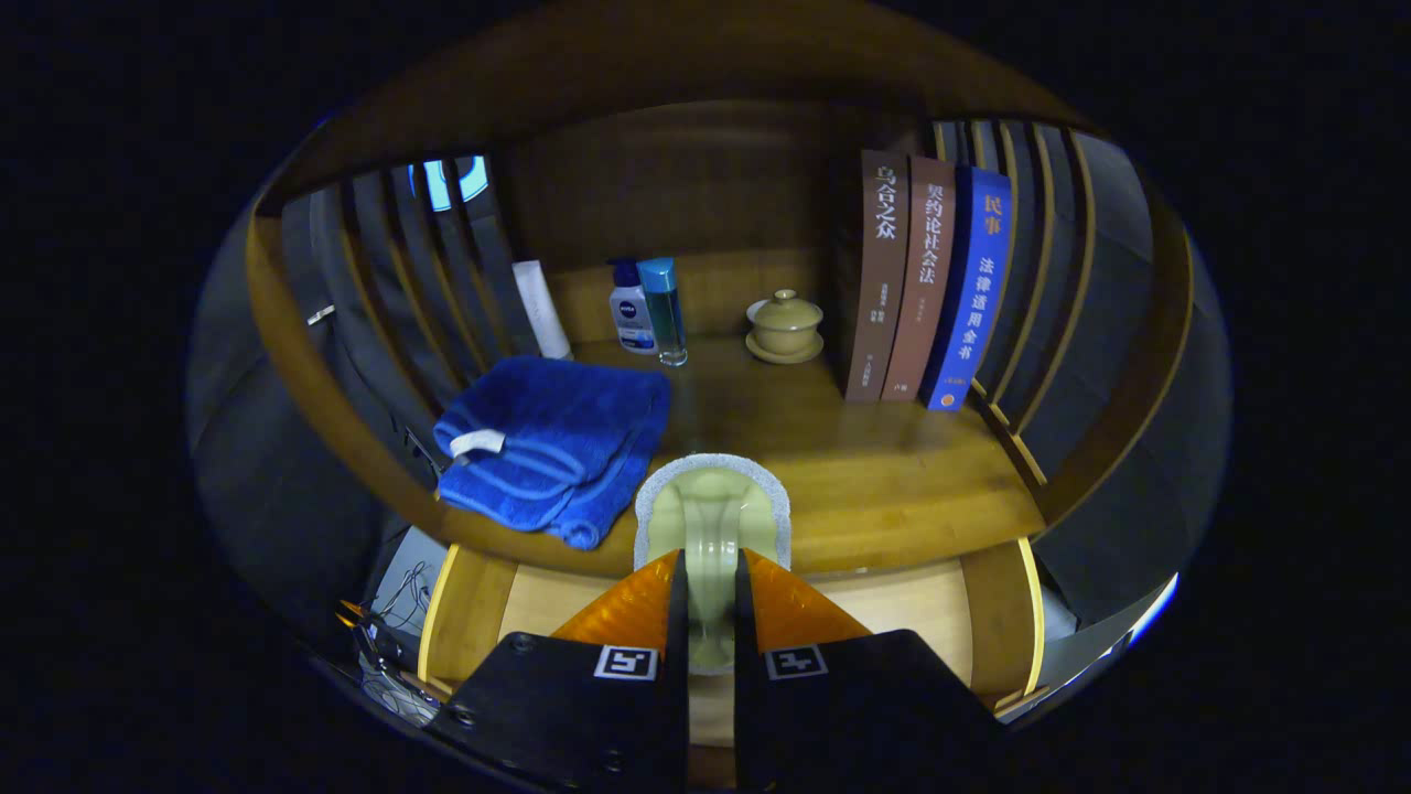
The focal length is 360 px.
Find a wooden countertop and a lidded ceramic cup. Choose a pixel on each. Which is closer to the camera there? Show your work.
Wooden countertop: pixel (881, 485), depth ≈ 25.3 cm
Lidded ceramic cup: pixel (786, 326), depth ≈ 35.1 cm
Compare the depths: 25.3 < 35.1
Answer: wooden countertop
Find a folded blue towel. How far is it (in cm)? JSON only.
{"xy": [557, 436], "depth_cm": 24.2}
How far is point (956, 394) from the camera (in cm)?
29.5
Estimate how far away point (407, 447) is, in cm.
103.1
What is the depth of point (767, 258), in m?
0.391
